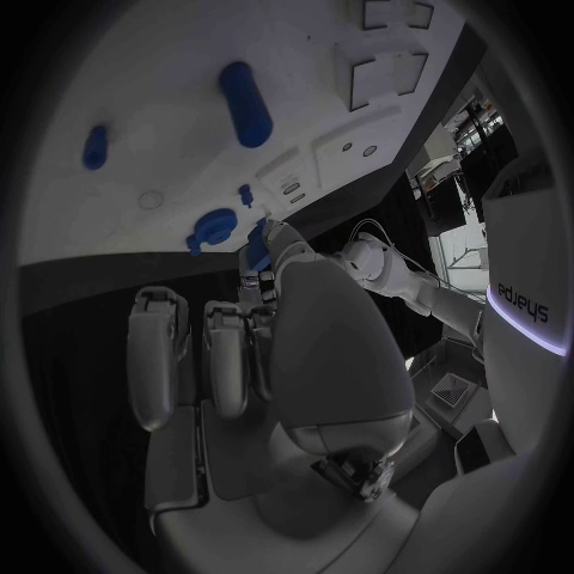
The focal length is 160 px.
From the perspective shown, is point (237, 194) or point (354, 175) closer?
point (237, 194)

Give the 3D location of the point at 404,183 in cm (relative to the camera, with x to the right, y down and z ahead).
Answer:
(119.5, -80.9, 119.3)

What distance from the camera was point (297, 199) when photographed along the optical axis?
245 mm

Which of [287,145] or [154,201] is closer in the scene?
[154,201]

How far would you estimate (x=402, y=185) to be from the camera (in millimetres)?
1199

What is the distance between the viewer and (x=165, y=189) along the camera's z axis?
0.109 m

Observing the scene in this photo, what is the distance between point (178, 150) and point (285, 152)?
105mm

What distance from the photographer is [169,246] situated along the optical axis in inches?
7.68

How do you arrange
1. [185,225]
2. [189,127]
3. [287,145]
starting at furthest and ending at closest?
[185,225]
[287,145]
[189,127]

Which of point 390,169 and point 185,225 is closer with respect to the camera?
point 185,225

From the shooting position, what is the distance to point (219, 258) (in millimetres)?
384

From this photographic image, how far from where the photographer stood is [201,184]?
132mm

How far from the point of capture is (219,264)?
430 millimetres

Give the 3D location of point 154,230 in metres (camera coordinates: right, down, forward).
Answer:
(-0.148, -0.051, 0.145)

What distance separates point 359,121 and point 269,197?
0.145 meters

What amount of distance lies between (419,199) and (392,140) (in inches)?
63.93

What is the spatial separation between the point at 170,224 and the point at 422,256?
174.5cm

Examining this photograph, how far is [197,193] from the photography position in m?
0.140

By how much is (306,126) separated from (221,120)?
0.085 metres

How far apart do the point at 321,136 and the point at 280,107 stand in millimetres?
66

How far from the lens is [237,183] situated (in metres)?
0.160

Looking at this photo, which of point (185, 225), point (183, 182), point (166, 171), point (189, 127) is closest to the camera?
point (189, 127)

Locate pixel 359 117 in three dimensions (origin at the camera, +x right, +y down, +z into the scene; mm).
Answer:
(80, -142, 122)
